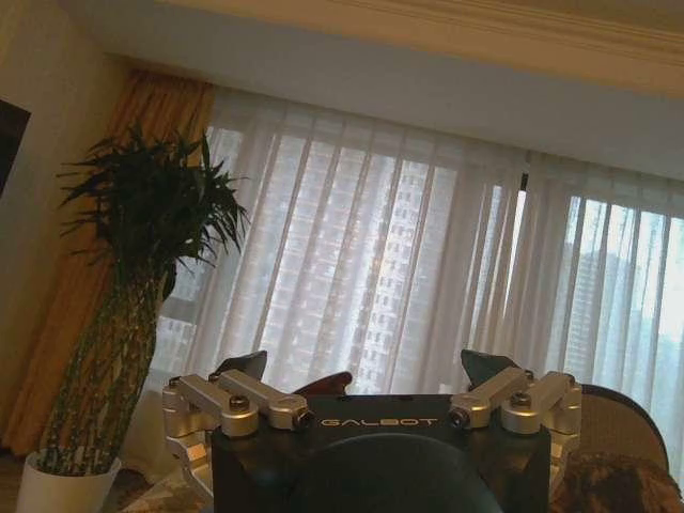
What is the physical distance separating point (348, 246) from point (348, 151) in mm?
583

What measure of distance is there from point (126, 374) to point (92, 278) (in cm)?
90.3

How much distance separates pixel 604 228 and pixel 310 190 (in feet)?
5.734

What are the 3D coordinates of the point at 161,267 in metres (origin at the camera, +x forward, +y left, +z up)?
(1.757, 0.761, -0.035)

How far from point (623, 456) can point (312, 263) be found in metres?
1.663

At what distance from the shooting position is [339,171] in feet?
8.271

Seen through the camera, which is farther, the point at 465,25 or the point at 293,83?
the point at 293,83

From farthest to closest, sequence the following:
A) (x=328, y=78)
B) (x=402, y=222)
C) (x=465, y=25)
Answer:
1. (x=402, y=222)
2. (x=328, y=78)
3. (x=465, y=25)

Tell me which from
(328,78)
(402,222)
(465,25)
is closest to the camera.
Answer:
(465,25)

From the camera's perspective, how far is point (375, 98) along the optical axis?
212.4 cm

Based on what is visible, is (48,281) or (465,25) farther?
(48,281)

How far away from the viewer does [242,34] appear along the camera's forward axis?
184.5 cm

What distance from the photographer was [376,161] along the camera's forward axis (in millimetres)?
2525

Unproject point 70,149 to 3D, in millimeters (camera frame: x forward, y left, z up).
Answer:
(2158, 1415, 570)

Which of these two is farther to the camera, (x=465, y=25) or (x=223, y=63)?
(x=223, y=63)

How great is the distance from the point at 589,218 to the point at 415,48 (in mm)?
1538

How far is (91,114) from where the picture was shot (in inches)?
88.46

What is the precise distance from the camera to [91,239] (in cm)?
225.0

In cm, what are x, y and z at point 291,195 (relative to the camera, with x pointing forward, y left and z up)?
(250.9, 31.2, 38.4)

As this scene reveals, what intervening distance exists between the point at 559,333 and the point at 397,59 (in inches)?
67.69

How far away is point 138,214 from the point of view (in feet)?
5.390

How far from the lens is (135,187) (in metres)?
1.649

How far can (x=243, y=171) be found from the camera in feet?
8.360
